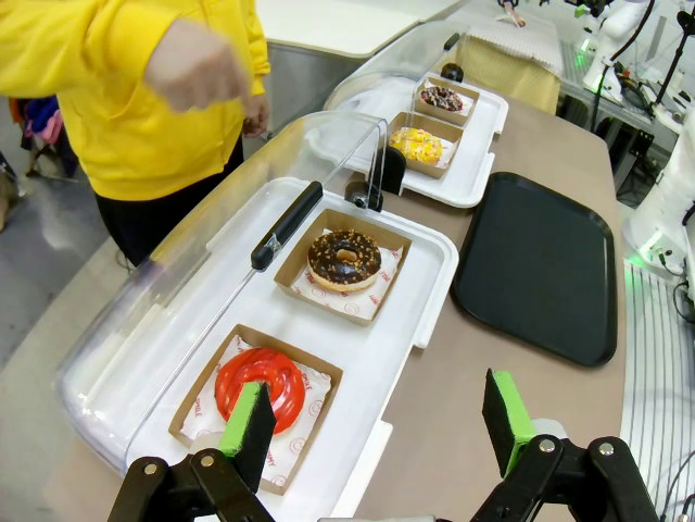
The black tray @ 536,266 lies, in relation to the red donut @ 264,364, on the right side of it in the image.
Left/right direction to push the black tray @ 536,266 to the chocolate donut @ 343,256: left.
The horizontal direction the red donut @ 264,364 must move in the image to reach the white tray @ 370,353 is right.
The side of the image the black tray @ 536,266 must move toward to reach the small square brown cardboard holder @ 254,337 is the left.
